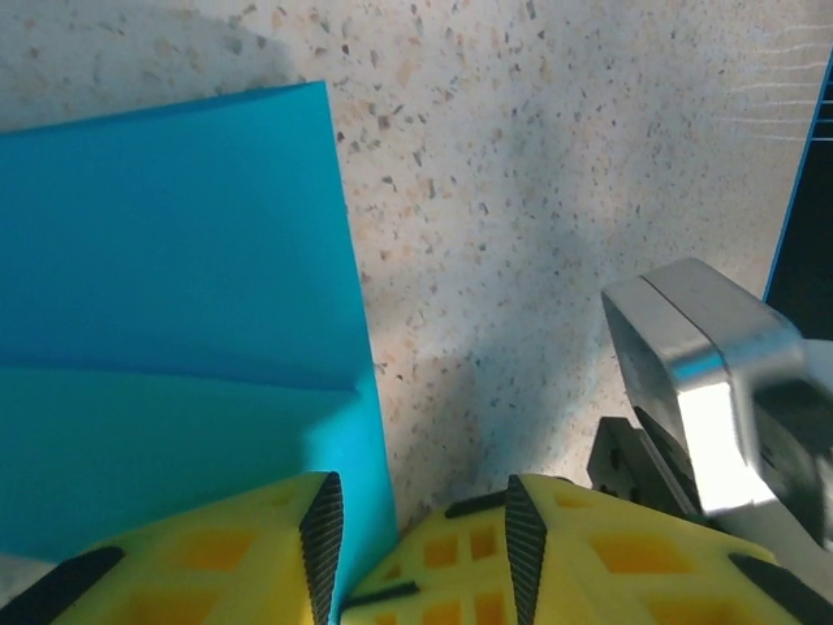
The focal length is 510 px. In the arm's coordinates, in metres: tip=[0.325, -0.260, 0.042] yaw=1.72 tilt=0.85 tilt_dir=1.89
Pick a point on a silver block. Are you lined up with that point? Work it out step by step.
Silver block: pixel (703, 378)
Spot straight below the gripper: (333, 442)
Error right in the picture ≈ 0.036 m
Error up in the picture ≈ 0.023 m
Picture right, in the arm's axes = (cos(yaw), sin(yaw)) = (cos(1.72), sin(1.72)) = (-0.149, 0.989)
Picture up, in the arm's axes = (-sin(yaw), cos(yaw)) = (-0.989, -0.149)
Move = error right × picture right + error up × picture up = 0.036 × (-0.149, 0.989) + 0.023 × (-0.989, -0.149) = (-0.028, 0.032) m
Goal = tip + move = (0.325, -0.260) + (-0.028, 0.032) = (0.297, -0.228) m
Length of the move = √((-0.028)² + 0.032²) = 0.043 m
Lined up (within 0.02 m)? 0.043 ≥ 0.02, so no
